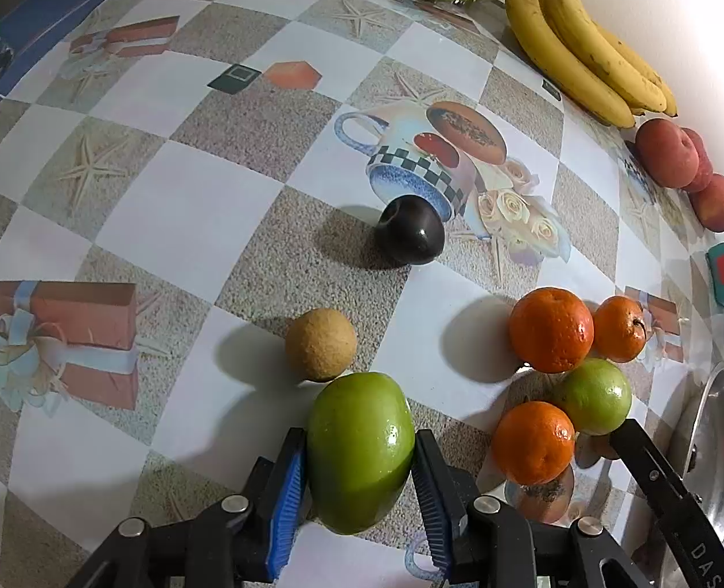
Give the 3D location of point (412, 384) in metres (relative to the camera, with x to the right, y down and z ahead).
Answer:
(0.021, 0.037, 0.140)

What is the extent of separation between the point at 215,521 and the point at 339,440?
0.045 metres

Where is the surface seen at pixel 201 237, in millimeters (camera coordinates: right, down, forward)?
(-66, -25, 134)

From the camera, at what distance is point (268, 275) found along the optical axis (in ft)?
0.450

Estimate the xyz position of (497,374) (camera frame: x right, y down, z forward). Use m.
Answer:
(0.063, 0.036, 0.151)

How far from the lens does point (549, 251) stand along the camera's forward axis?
18.0 centimetres

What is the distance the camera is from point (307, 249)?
0.473 feet

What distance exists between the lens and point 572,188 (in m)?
0.201

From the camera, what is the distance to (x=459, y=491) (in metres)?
0.076

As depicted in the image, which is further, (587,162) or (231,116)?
(587,162)

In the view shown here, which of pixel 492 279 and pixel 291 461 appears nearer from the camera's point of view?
pixel 291 461

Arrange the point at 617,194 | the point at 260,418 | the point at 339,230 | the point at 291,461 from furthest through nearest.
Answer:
the point at 617,194 > the point at 339,230 > the point at 260,418 > the point at 291,461

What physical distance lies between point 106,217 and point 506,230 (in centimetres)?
19.5

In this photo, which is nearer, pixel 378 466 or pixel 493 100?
pixel 378 466

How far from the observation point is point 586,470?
0.153 m

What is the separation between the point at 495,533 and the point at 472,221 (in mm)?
144

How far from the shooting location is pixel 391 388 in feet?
0.357

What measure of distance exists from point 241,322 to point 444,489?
0.308 feet

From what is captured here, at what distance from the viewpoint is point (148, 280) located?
0.124 meters

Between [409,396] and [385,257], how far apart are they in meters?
0.060

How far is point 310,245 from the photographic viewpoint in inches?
5.70

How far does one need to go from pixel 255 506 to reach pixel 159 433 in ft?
0.216

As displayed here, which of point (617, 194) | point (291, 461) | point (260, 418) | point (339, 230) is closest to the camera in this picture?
point (291, 461)
